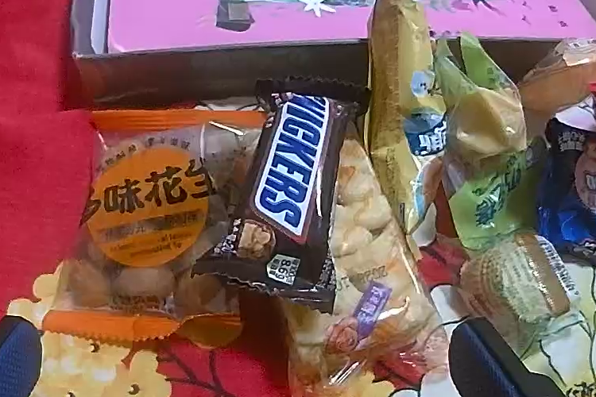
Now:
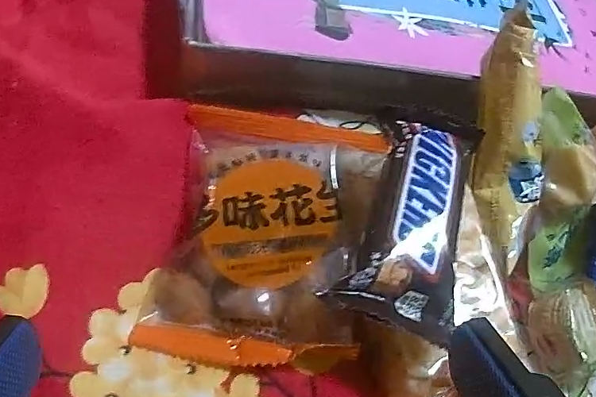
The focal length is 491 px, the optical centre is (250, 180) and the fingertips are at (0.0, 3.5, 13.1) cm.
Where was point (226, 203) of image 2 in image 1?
[107, 192]
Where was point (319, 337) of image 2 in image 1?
[202, 308]
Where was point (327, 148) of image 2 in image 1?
[198, 129]
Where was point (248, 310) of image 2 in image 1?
[134, 288]
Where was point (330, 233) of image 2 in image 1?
[203, 207]
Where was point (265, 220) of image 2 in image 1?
[140, 203]
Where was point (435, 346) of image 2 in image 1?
[319, 311]
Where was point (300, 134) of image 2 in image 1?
[177, 121]
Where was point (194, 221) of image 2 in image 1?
[85, 212]
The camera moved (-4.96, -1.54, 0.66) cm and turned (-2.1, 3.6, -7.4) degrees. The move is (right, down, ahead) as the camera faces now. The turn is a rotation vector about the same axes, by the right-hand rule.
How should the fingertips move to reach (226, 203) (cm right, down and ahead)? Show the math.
Match in image 1: (107, 192)
Lens distortion: small
Without the rotation = (107, 192) rotated by (2.1, -3.6, 7.4) degrees = (74, 153)
Disparity in x = 74 - 226 = -152 px
Pixels from centre = 74 - 250 = -176 px
Depth = (focal length · move right - pixels from centre · move ahead) / disparity = (491 · (-4.96) - (-176) · 0.66) / (-152) = (-2435.36 - (-116.16)) / (-152) = -2319.2 / (-152) = 15.3 cm
Right of the camera = (x - centre x) · depth / focal length = (226 - 250) · 15.3 / 491 = -0.7 cm
Down from the camera = (y - centre y) · depth / focal length = (203 - 180) · 15.3 / 491 = 0.7 cm
From the fingertips = (right, down, depth) - fingertips = (-0.7, 0.7, 15.3) - (0.0, 3.5, 13.1) = (-0.7, -2.8, 2.2) cm
Would the fingertips close on that exact spot? no
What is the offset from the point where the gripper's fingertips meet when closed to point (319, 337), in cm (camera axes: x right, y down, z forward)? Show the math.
Match in image 1: (202, 308)
Lens distortion: small
Without the rotation = (202, 308) rotated by (2.1, -3.6, 7.4) degrees = (156, 281)
Disparity in x = 156 - 319 = -163 px
Pixels from centre = 156 - 250 = -94 px
Depth = (focal length · move right - pixels from centre · move ahead) / disparity = (491 · (-4.96) - (-94) · 0.66) / (-163) = (-2435.36 - (-62.04)) / (-163) = -2373.32 / (-163) = 14.6 cm
Right of the camera ≈ 2.2 cm
Down from the camera ≈ 4.9 cm
From the fingertips = (right, down, depth) - fingertips = (2.2, 4.9, 14.6) - (0.0, 3.5, 13.1) = (2.2, 1.4, 1.5) cm
Would the fingertips close on that exact spot? maybe
